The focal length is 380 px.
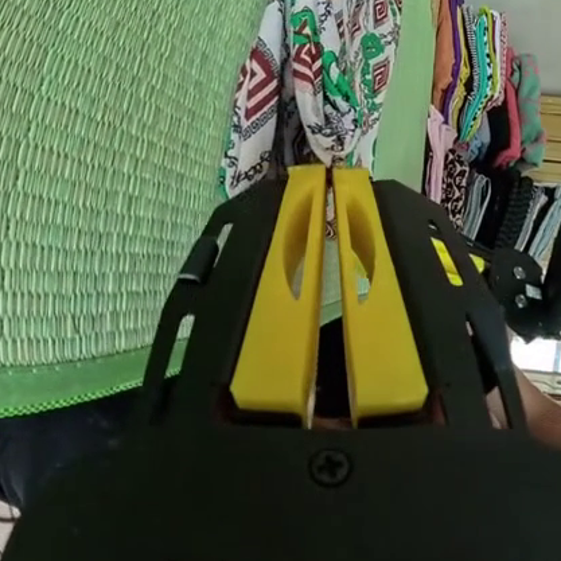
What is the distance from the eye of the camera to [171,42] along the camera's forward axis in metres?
0.166

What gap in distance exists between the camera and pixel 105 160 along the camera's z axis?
151 mm

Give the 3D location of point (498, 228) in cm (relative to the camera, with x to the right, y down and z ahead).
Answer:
(84.5, -17.1, 131.6)

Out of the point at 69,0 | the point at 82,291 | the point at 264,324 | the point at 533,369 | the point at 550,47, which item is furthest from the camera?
the point at 533,369

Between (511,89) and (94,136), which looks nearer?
(94,136)

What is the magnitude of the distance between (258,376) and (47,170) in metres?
0.115

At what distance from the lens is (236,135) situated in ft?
0.718

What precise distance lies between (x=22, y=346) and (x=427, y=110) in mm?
1030

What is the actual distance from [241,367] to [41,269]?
0.104 meters

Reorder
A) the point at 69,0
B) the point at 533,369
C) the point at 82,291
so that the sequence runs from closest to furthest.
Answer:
the point at 69,0
the point at 82,291
the point at 533,369

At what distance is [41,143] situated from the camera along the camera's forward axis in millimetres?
122

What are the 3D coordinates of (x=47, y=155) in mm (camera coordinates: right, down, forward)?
(-90, -42, 126)

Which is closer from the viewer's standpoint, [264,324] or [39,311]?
[264,324]

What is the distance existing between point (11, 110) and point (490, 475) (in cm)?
16.4

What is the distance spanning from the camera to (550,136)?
1.458m

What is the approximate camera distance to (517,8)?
95.2 centimetres

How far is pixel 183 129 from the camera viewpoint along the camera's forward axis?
7.50 inches

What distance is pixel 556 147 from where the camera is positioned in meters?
1.448

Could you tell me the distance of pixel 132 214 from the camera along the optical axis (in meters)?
0.172

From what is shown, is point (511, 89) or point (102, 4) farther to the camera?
point (511, 89)

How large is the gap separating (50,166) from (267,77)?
0.486 ft

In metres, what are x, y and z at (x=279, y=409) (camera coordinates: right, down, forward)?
(-0.001, 0.024, 0.071)

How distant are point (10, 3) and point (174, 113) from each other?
101mm
